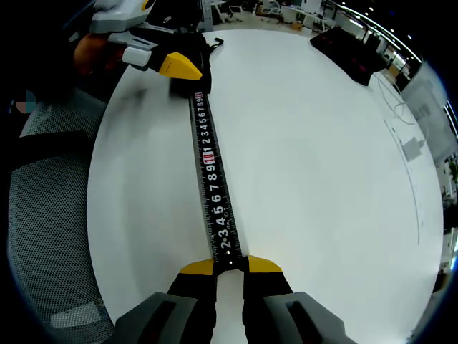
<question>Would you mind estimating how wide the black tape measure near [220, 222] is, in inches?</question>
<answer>0.9</answer>
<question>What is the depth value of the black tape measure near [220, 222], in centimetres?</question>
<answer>11.6</answer>
